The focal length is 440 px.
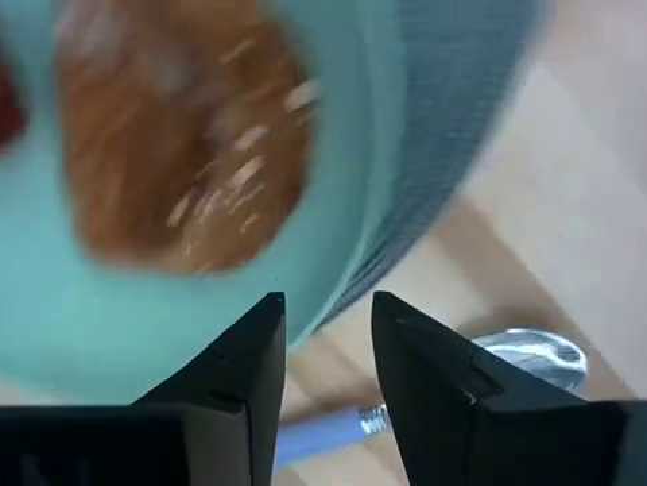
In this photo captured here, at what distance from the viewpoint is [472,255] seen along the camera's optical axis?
0.170 metres

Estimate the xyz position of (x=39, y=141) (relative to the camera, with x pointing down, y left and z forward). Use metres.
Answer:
(-0.042, 0.118, 0.175)

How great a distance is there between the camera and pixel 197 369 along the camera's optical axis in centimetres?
6.6

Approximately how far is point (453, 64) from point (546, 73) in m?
0.031

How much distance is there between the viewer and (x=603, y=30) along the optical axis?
0.483 feet

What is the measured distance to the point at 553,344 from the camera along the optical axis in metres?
0.162

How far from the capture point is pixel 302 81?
5.92 inches

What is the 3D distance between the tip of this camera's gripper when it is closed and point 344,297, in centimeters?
6.7

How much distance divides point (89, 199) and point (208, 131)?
0.051 metres

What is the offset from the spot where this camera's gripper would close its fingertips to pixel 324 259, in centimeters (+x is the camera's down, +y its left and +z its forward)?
(-1.3, 0.5, 5.7)

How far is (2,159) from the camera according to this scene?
6.98 inches

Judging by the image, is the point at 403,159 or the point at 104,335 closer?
the point at 403,159

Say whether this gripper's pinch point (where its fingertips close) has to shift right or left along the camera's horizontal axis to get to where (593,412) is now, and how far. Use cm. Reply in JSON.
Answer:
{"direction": "right", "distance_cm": 2.1}

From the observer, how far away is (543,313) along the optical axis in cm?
17.3

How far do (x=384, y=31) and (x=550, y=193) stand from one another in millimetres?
82

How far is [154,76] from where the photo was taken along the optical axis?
0.139 m

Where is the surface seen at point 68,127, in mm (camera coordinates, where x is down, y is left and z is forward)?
(-40, 88, 146)

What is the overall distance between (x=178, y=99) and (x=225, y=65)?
0.063 ft

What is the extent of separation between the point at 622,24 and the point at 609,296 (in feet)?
0.307

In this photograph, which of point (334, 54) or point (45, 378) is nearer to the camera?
point (334, 54)

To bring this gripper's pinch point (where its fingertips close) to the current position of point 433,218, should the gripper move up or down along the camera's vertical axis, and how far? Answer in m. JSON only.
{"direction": "up", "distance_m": 0.028}

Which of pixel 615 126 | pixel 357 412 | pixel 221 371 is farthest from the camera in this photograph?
pixel 357 412

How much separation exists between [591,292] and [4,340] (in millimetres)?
255

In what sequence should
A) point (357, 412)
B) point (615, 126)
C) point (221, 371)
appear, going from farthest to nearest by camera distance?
point (357, 412) → point (615, 126) → point (221, 371)

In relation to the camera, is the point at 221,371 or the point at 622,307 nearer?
the point at 221,371

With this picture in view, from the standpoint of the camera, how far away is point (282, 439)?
0.625 feet

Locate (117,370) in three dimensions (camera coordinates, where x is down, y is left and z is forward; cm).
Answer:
(5.5, 8.9, 18.5)
